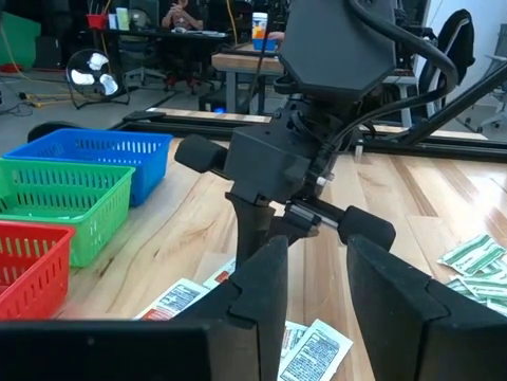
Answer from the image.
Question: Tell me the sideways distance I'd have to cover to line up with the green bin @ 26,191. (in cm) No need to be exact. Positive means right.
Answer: -30

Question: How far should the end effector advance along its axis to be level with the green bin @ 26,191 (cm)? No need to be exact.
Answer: 25

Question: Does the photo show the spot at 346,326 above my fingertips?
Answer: no

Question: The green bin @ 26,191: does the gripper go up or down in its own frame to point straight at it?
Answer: down

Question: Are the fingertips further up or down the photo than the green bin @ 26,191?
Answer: down

